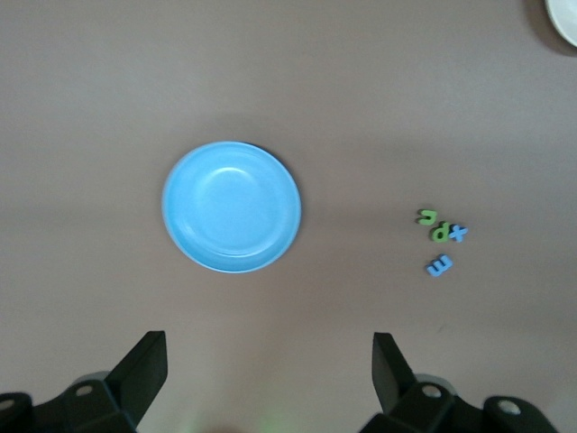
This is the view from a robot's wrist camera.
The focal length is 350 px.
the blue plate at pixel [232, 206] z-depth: 53 cm
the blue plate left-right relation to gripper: Left
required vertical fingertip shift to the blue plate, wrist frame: Up 5 cm
